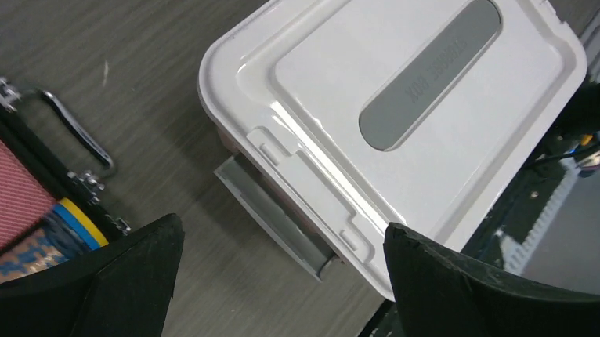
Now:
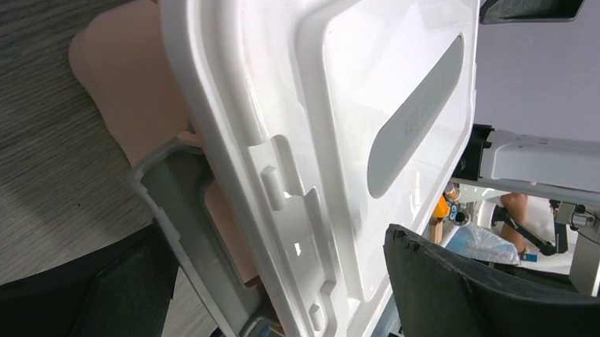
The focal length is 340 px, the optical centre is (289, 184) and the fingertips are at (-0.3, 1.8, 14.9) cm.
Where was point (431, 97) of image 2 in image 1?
[447, 60]
